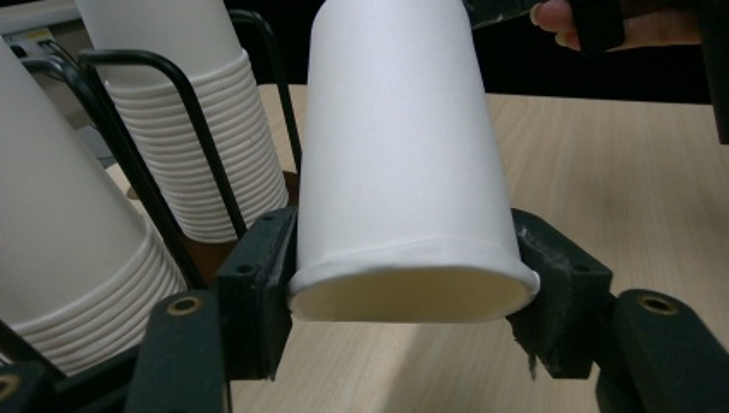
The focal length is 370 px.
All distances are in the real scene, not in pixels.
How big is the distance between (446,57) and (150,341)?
79 millimetres

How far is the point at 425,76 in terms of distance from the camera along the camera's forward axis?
7.8cm

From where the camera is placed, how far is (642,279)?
0.190 metres

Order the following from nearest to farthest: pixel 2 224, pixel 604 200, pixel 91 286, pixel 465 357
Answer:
pixel 2 224, pixel 91 286, pixel 465 357, pixel 604 200

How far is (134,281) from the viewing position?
0.160 meters

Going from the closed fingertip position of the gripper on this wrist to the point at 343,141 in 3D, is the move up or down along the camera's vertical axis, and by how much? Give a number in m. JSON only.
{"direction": "up", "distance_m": 0.021}

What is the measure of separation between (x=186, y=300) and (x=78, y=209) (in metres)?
0.106

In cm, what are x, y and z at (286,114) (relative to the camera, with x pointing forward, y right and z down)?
(23.4, -4.9, -5.8)

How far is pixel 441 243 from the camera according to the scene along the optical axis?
0.064 metres

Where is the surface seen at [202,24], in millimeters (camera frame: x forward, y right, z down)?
(177, -78, -87)

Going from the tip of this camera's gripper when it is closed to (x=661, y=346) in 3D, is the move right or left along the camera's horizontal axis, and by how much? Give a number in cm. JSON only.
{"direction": "right", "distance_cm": 3.3}

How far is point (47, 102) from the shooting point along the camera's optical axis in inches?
5.39

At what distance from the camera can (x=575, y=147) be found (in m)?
0.300

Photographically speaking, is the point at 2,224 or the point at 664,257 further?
the point at 664,257

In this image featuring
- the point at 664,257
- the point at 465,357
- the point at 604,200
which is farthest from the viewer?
the point at 604,200

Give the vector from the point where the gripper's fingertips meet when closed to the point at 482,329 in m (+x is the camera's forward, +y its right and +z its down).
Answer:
(0.064, 0.046, 0.051)

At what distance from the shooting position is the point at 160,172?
20.6cm

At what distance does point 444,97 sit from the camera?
7.7 centimetres

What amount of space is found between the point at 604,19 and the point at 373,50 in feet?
0.518

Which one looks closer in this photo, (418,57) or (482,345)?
(418,57)

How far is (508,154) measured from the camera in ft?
0.997

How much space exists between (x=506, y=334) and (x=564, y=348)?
11.2 cm

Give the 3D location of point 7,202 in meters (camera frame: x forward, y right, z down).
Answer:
(0.123, -0.118, -0.002)

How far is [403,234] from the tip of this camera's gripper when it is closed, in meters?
0.049

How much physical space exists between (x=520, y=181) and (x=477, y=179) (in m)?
0.218

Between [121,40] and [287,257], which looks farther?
[121,40]

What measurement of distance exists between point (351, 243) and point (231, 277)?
0.074ft
